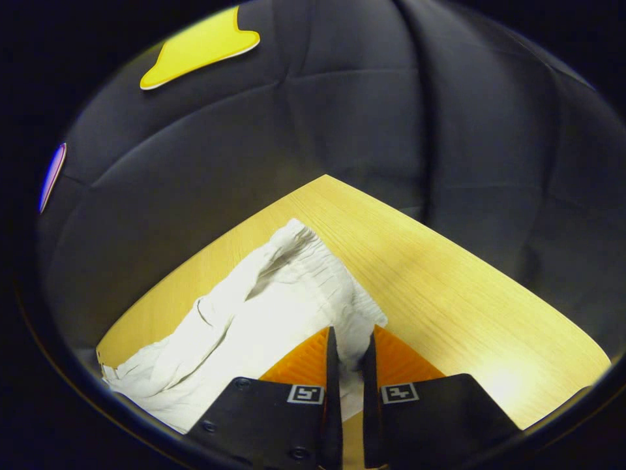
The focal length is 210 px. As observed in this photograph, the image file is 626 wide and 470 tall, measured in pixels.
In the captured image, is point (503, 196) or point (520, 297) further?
point (503, 196)

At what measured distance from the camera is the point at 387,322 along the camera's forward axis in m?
0.145

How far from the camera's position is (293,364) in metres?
0.087

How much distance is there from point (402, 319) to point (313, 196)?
0.821ft

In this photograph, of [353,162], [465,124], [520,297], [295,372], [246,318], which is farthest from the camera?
[353,162]

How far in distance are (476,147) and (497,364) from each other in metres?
0.348

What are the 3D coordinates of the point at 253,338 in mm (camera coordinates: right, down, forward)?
(-59, 105, 165)

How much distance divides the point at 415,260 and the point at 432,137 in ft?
0.878

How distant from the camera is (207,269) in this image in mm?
293

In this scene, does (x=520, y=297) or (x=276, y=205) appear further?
(x=276, y=205)

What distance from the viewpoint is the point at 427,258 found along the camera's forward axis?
0.571 feet

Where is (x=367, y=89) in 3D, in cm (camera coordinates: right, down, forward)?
(7.6, -27.8, 26.0)

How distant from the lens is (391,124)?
0.300 meters

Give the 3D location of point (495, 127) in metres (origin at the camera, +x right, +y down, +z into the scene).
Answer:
(0.281, -0.206, 0.194)

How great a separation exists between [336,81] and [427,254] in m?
0.315

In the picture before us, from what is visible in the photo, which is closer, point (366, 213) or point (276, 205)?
point (366, 213)

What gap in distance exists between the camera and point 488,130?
0.676 feet

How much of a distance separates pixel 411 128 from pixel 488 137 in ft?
0.461

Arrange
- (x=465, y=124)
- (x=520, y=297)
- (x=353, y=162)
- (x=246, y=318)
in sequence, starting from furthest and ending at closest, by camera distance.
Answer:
1. (x=353, y=162)
2. (x=465, y=124)
3. (x=246, y=318)
4. (x=520, y=297)

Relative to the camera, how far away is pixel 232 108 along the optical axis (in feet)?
0.715

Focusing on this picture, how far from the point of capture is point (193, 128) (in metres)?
0.210

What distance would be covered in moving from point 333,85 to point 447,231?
1.242ft

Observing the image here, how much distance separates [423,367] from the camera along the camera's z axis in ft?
0.227
